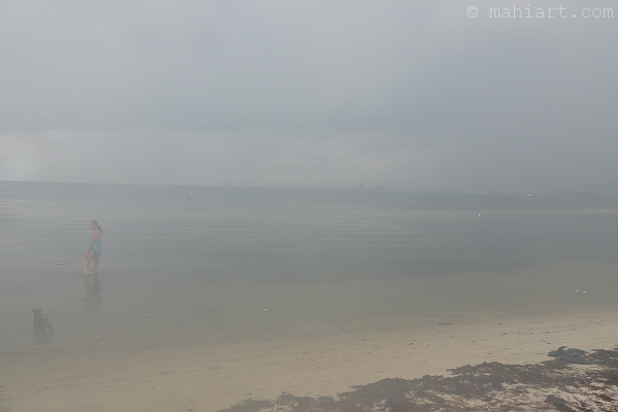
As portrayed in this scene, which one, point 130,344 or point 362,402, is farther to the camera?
point 130,344

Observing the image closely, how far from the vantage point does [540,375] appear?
721 cm

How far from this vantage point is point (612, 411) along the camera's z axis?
577cm

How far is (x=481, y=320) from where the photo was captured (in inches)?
476

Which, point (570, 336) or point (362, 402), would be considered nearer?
point (362, 402)

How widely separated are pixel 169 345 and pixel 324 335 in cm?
387

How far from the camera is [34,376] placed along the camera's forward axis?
8008 mm

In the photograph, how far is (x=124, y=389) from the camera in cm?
726

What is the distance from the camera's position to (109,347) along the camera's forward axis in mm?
9641

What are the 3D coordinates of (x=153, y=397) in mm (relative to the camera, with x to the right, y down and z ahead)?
(-2599, 3204, 6879)

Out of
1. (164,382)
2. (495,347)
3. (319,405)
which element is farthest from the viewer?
(495,347)

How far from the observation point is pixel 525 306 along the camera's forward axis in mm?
13953

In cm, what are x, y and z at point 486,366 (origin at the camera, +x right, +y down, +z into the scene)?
(339, 305, 782)

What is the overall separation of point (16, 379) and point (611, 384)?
34.7 ft

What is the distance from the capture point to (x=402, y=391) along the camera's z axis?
6633mm

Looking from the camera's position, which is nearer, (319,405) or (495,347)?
(319,405)

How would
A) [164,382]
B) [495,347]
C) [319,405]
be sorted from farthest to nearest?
1. [495,347]
2. [164,382]
3. [319,405]

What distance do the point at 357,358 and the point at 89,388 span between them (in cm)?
518

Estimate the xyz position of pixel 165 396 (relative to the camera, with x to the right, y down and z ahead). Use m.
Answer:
(-2.42, 3.20, 6.91)

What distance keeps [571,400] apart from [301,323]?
6.89m

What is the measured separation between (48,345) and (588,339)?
12.7 m

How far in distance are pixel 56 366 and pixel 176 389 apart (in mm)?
3258

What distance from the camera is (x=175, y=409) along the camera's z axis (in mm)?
6438
